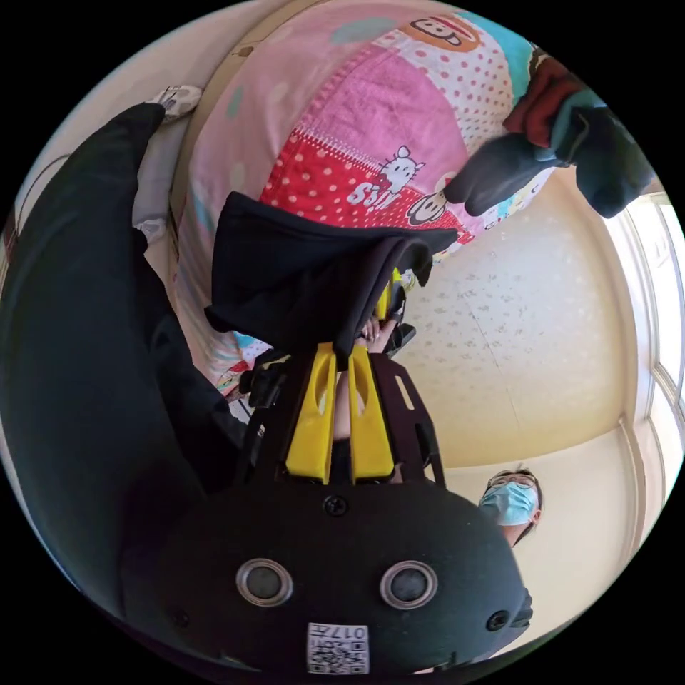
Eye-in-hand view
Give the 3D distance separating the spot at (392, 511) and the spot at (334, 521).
about 17 millimetres
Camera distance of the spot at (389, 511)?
about 44 millimetres
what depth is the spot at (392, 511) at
about 44 millimetres
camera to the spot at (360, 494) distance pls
about 49 millimetres
